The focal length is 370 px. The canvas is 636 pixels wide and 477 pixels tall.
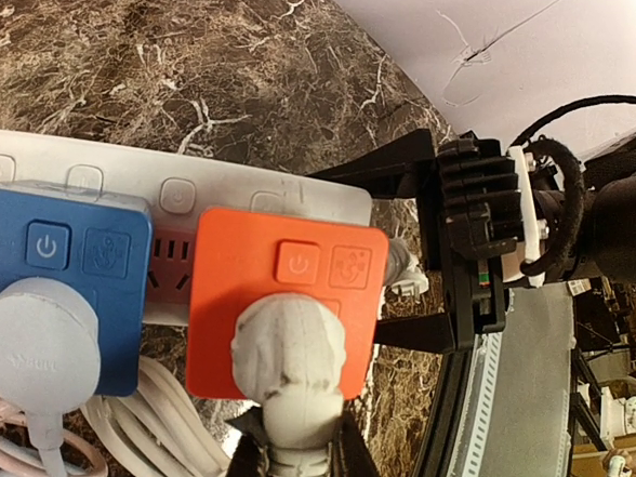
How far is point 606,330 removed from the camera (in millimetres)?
2641

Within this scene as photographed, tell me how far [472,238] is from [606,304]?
3771 mm

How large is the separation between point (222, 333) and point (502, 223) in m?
0.090

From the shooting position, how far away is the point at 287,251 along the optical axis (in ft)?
0.341

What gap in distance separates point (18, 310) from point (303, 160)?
0.290 m

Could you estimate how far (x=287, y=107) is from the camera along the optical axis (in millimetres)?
351

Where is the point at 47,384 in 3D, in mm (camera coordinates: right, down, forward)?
(-70, 39, 73)

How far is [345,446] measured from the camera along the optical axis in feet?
0.249

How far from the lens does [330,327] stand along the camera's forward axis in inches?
3.77

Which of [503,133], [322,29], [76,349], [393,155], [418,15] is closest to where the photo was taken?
[76,349]

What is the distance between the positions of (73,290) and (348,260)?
0.267 ft

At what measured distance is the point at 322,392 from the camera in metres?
0.084

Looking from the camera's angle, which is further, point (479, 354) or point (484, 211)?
point (479, 354)

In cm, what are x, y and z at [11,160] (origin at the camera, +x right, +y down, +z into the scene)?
(-12.2, -3.1, 11.0)

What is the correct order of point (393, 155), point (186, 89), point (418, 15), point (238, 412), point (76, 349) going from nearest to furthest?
point (76, 349) < point (393, 155) < point (238, 412) < point (186, 89) < point (418, 15)

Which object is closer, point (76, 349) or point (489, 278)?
point (76, 349)

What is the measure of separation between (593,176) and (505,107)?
509 millimetres

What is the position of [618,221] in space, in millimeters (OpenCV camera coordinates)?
(143, -7, 137)

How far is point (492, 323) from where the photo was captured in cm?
16.6

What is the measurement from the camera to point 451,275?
171 mm

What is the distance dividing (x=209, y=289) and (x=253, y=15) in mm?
389

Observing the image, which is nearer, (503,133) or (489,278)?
(489,278)

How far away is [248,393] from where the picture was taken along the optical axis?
0.087m
